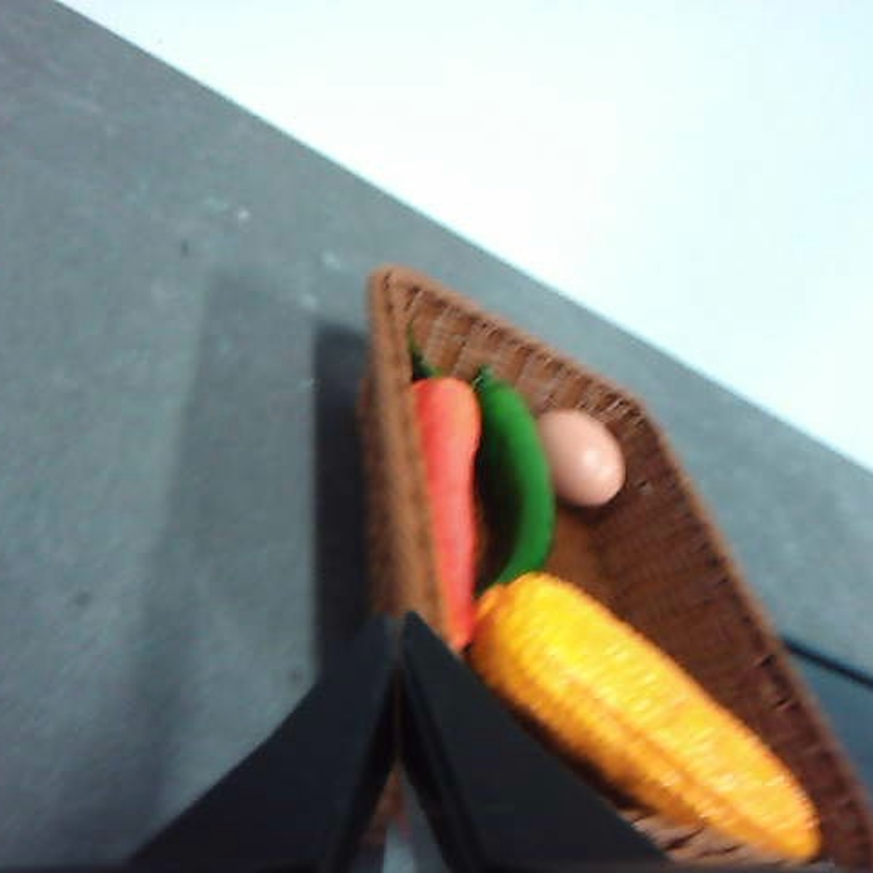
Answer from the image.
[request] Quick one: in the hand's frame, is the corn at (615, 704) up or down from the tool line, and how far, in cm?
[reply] 11.2cm down
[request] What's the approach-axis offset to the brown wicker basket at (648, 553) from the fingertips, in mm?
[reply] 269mm
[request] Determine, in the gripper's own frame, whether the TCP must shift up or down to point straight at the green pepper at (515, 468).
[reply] down
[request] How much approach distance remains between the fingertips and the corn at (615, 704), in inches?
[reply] 4.9in
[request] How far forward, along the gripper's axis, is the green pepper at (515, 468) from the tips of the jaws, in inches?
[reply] 9.9in
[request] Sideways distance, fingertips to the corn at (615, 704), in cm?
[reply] 7.3cm to the right
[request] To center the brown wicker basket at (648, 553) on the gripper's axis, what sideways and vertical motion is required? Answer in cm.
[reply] 12.7cm to the right and 13.2cm down
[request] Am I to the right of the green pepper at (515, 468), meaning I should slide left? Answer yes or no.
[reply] no
